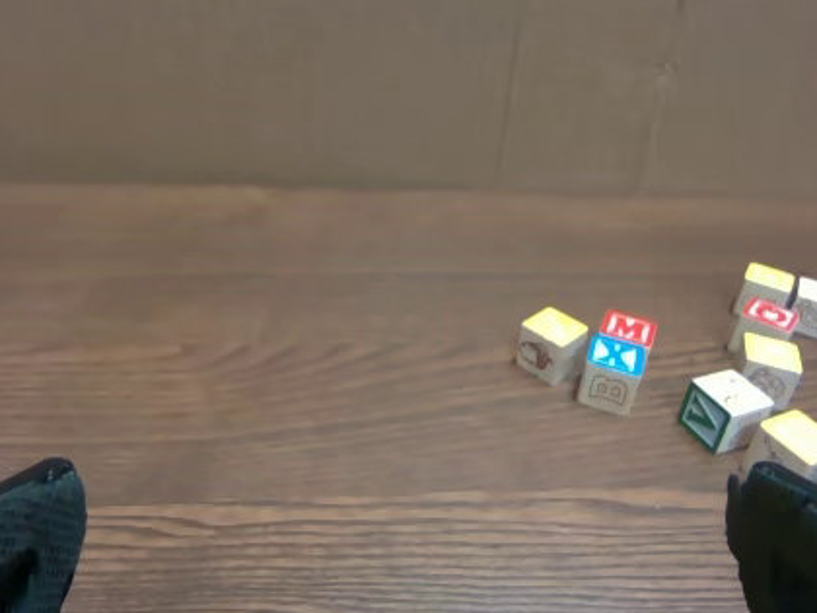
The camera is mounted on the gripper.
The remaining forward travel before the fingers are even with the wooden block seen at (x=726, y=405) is 19.2 cm.
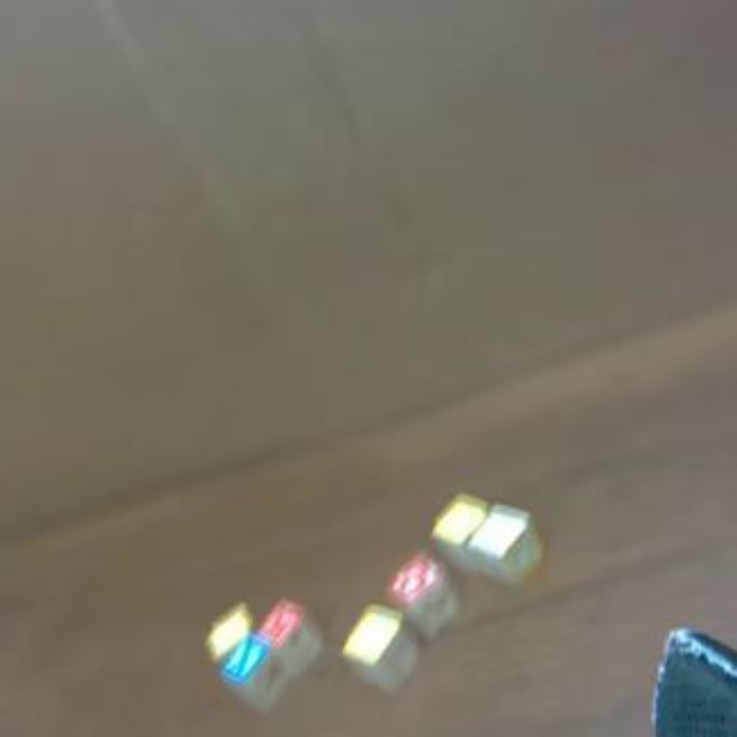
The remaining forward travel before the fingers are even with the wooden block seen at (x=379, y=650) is 27.0 cm.
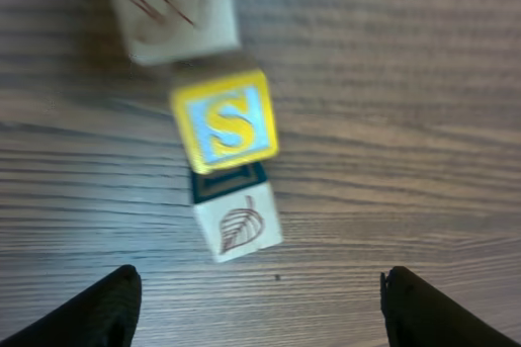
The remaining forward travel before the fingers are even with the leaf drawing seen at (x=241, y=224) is 3.5 cm.
